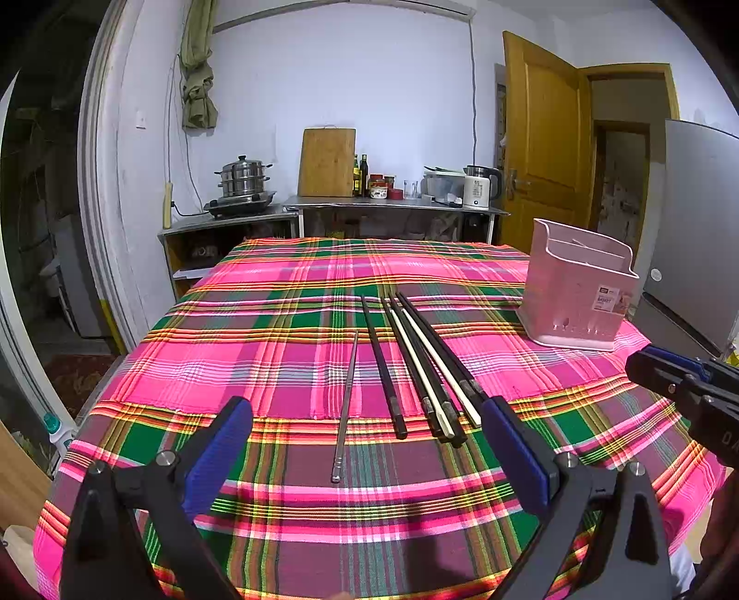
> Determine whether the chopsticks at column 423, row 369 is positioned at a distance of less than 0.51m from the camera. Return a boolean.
true
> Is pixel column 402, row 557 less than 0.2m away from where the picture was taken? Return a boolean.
true
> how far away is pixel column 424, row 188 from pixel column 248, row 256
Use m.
1.374m
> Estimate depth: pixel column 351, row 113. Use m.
1.386m
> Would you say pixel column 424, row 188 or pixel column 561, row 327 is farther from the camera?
pixel column 424, row 188
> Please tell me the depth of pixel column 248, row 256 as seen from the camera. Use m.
0.570m
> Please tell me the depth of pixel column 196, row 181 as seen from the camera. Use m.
1.404m
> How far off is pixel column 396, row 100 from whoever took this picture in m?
1.365m
